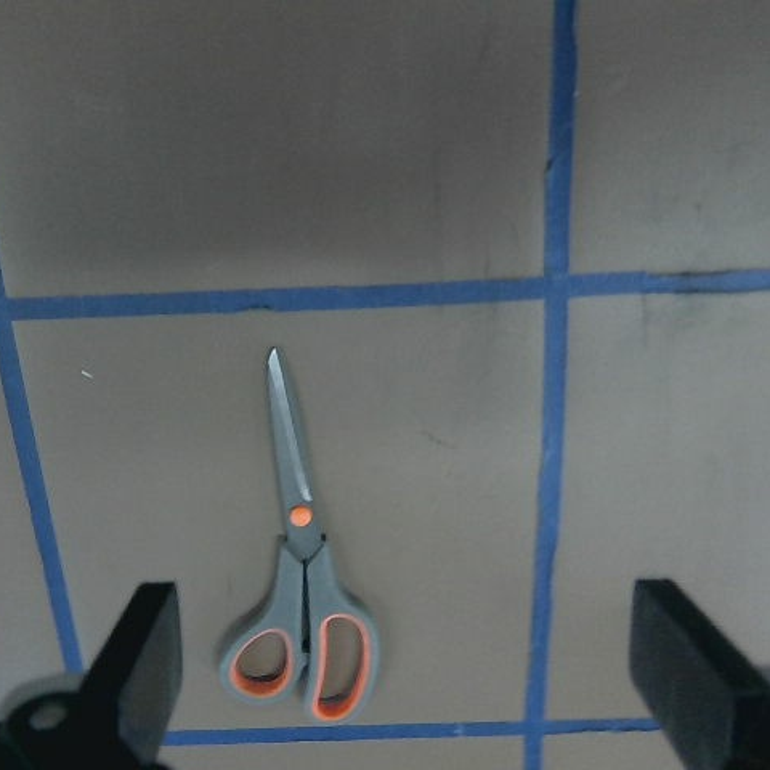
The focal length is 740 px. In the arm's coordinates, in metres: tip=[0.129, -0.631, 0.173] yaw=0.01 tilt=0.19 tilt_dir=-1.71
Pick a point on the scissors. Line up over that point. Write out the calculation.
Scissors: pixel (308, 602)
Where the gripper would land: (381, 401)
Gap right in the picture ≈ -0.035 m
Gap up in the picture ≈ -0.100 m
Picture right, in the arm's axes = (cos(yaw), sin(yaw)) = (cos(0.01), sin(0.01)) = (1.000, 0.010)
Picture up, in the arm's axes = (-sin(yaw), cos(yaw)) = (-0.010, 1.000)
Move = gap right * picture right + gap up * picture up = -0.035 * (1.000, 0.010) + (-0.100) * (-0.010, 1.000) = (-0.034, -0.100) m
Target = tip + move = (0.129, -0.631) + (-0.034, -0.100) = (0.095, -0.731) m
Distance to move = sqrt((-0.034)^2 + (-0.100)^2) = 0.106 m
Lined up already (within 0.02 m)? 0.106 >= 0.02, so no
